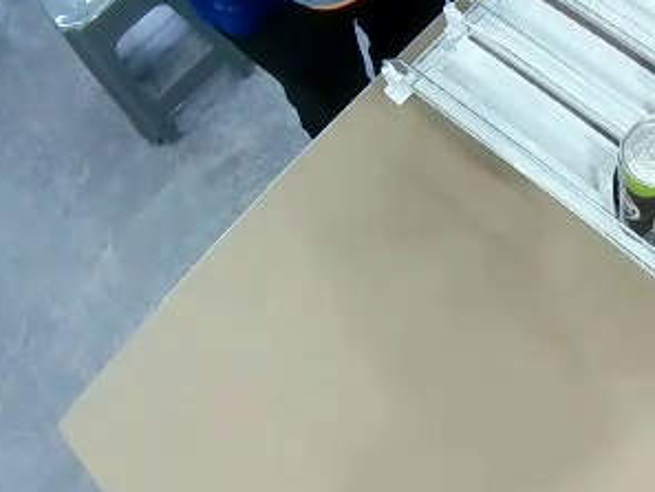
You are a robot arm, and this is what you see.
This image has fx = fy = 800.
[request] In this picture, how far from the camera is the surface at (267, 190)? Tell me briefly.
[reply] About 0.691 m.
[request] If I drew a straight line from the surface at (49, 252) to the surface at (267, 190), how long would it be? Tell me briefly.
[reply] About 1.358 m, straight-line.
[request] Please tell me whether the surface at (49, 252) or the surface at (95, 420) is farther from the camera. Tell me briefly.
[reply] Probably the surface at (49, 252).
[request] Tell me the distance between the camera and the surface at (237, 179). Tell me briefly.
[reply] About 1.781 m from the camera.
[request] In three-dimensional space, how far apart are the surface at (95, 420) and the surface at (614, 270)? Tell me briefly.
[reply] Estimated: 0.460 m.
